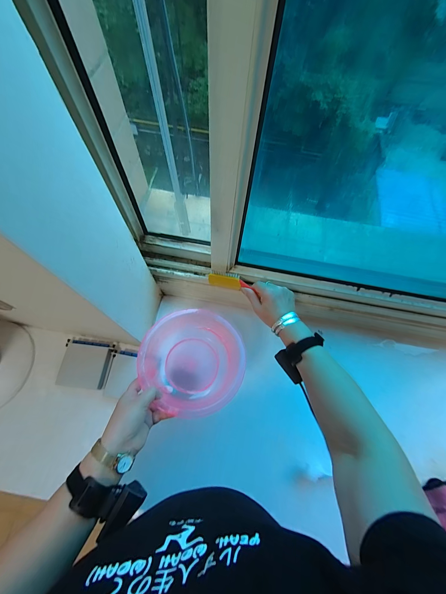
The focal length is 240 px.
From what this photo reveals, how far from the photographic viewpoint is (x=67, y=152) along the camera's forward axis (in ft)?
0.834

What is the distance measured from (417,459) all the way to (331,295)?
1.460 feet

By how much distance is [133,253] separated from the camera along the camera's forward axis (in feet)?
1.496

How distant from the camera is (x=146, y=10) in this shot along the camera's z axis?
0.460 metres

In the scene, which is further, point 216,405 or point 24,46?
point 216,405

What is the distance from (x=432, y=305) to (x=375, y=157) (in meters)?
0.516

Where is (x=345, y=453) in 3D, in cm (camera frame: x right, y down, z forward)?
(16.8, 21.5, 33.5)

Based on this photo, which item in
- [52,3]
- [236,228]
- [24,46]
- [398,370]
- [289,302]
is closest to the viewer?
[24,46]

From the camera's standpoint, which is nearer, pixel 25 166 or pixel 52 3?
pixel 25 166

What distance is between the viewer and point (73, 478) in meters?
0.333

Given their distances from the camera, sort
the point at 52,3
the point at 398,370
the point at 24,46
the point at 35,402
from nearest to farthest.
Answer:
the point at 24,46, the point at 52,3, the point at 35,402, the point at 398,370

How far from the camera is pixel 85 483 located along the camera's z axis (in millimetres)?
323

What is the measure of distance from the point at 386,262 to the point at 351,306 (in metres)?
0.183

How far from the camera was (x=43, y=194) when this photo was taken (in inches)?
9.28

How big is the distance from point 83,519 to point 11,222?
371mm

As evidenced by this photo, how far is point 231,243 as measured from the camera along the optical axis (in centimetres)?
45.7

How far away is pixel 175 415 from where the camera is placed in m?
0.419

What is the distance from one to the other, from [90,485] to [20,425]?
38.2 centimetres

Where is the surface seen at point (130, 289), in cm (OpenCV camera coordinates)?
(-18.0, -1.5, 47.4)

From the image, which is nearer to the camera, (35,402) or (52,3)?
(52,3)

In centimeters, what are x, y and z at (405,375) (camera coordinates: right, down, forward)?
(51.4, 22.1, 68.5)

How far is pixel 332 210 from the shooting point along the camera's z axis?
0.845 meters

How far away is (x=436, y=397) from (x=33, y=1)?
1016 mm
